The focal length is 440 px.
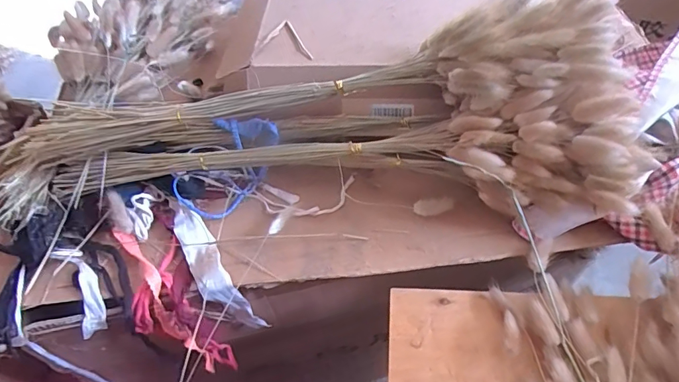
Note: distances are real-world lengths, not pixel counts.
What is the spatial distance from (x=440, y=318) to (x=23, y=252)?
1.422 feet

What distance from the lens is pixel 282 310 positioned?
0.54 m

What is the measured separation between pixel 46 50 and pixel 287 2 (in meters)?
1.86

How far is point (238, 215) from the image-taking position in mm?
514

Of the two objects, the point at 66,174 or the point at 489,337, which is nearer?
the point at 489,337

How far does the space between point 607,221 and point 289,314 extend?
0.37 m

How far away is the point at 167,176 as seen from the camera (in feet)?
1.64

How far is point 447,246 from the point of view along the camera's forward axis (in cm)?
45.5

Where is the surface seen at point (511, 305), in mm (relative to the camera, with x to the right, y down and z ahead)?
(166, 110, 423)

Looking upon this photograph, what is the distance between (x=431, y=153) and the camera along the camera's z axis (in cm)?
44.1

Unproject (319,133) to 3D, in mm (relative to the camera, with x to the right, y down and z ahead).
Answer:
(-23, -66, 505)

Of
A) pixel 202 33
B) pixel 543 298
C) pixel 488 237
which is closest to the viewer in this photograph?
pixel 543 298

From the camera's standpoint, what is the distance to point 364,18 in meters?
0.54

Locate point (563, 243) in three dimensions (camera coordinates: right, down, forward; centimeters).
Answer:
(22.7, 5.2, 43.8)

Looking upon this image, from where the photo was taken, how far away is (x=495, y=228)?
0.46 meters

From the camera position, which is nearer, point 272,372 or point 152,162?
point 152,162

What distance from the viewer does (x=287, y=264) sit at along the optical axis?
1.535 ft

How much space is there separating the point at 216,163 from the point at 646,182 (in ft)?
1.46

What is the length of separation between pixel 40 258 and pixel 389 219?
36.5 cm

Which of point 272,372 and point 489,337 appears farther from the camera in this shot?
point 272,372

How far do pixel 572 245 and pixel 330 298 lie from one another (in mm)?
276

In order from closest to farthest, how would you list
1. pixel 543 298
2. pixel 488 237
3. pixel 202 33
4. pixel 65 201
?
pixel 543 298
pixel 488 237
pixel 65 201
pixel 202 33

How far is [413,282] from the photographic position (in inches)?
18.05
